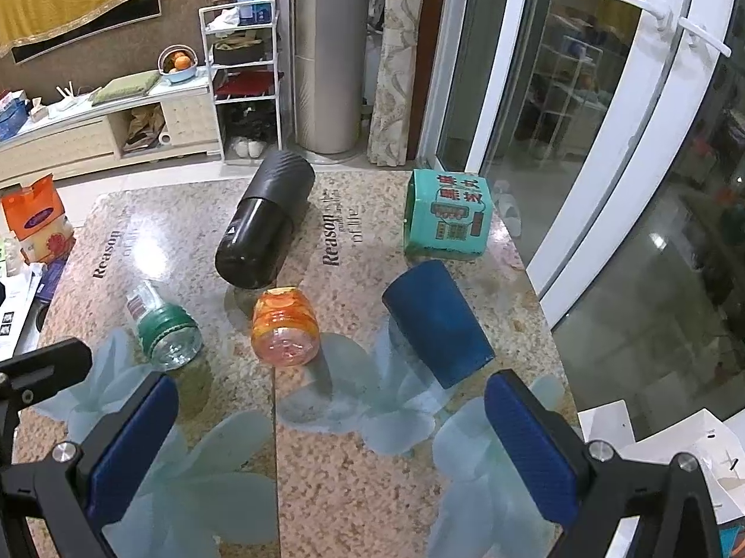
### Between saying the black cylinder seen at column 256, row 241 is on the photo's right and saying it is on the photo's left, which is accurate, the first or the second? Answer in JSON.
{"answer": "the second"}

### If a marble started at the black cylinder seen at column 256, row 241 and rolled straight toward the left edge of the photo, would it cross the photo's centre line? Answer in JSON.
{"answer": "no"}

